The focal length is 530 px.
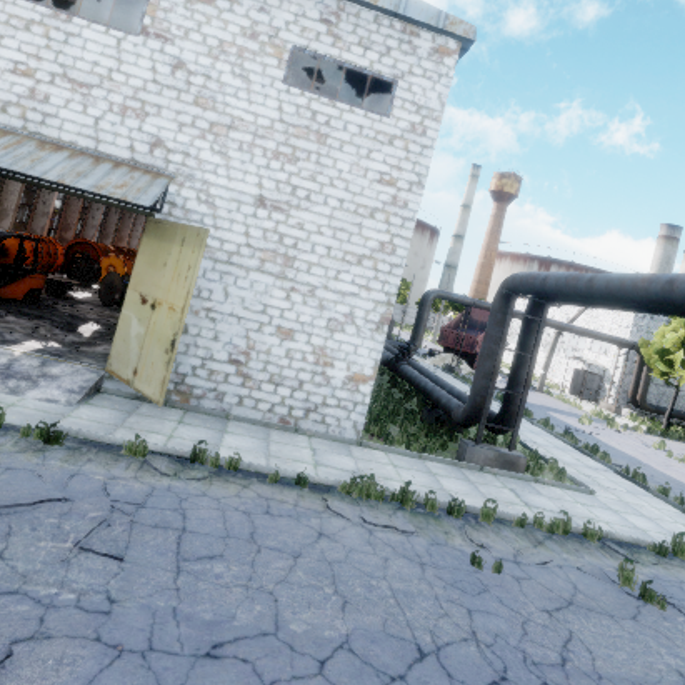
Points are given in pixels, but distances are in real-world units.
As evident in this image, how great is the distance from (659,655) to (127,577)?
23.0ft

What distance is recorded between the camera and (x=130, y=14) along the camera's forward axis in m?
16.4

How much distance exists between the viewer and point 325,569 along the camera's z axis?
7.74 m

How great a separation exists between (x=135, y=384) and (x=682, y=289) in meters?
10.9

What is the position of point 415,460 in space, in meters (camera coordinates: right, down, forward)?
(1.90, 2.91, 13.93)

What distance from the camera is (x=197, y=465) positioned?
32.9 ft

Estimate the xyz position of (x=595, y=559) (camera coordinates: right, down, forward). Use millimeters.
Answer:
(4834, 4031, 10455)

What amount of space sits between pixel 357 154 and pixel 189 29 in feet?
16.8

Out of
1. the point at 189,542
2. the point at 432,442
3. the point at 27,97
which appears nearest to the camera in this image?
the point at 189,542

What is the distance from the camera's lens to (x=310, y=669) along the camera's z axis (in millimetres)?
5799

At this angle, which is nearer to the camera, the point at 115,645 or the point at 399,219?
the point at 115,645

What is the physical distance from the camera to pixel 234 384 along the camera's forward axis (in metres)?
13.8

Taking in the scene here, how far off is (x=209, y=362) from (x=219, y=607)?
794 cm

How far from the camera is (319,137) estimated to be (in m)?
13.2

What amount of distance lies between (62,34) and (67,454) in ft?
32.1

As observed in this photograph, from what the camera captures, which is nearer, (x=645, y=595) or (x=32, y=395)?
(x=645, y=595)

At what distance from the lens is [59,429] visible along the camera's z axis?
998 centimetres

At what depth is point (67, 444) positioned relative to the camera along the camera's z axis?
31.8 feet

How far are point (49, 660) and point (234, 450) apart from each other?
243 inches

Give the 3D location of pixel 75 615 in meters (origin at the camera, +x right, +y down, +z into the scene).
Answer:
(-2.58, 2.61, 5.75)

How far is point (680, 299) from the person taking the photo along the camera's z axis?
8048 mm

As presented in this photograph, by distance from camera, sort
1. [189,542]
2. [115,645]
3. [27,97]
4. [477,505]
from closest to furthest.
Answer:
[115,645], [189,542], [477,505], [27,97]

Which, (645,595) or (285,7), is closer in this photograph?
(645,595)
